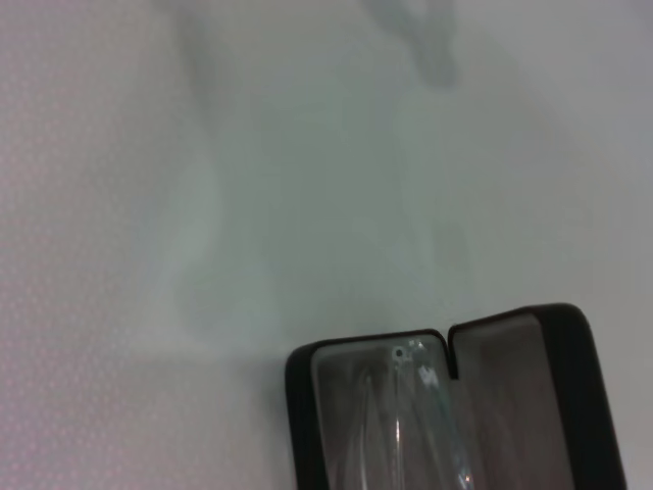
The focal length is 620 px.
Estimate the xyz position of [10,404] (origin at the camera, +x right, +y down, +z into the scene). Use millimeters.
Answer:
(-76, 37, 146)

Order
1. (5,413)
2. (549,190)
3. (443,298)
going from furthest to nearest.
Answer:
(549,190), (443,298), (5,413)

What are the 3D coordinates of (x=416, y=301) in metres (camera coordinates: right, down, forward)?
(0.033, 0.021, 0.241)

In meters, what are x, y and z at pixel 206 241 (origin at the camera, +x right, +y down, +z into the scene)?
(-0.039, -0.002, 0.188)

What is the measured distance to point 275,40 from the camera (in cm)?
22.4

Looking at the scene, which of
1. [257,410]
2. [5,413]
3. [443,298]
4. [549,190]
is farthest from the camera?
[549,190]

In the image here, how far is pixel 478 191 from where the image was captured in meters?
0.28

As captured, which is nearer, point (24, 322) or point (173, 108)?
point (24, 322)

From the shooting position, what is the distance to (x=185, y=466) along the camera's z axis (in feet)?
0.56

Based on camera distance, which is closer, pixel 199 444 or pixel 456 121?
pixel 199 444

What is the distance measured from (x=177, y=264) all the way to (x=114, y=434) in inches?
1.91

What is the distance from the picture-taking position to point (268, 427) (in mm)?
188

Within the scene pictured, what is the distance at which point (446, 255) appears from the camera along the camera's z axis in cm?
25.8

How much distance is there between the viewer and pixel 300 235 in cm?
21.1

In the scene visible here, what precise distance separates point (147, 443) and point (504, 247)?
0.18m

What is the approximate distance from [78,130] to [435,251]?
5.67 inches

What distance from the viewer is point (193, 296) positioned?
0.595ft

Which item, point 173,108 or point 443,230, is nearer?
point 173,108

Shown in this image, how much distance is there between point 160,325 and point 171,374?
0.55 inches

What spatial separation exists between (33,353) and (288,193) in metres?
0.09

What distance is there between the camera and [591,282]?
13.12 inches

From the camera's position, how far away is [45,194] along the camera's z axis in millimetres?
161

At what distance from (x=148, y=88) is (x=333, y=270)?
0.277 ft
